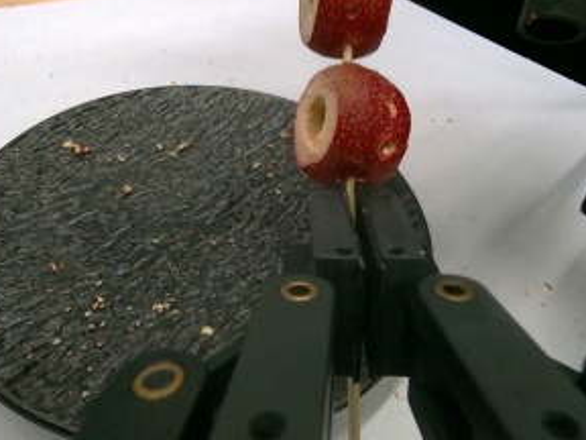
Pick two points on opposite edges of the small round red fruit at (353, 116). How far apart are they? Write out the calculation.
True span ≈ 2.6 cm
Edge pixels: (353, 64), (353, 178)
Apparent span = 178 − 64 = 114 px
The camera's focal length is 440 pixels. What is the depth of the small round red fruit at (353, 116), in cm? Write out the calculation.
Distance = focal length × true span / apparent span = 440 × 2.6 / 114 = 10.0 cm
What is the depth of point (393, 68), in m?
0.394
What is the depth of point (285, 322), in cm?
6.4
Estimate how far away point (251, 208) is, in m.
0.226
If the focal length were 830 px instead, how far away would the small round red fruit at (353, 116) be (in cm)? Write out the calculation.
Distance = focal length × true span / apparent span = 830 × 2.6 / 114 = 18.9 cm
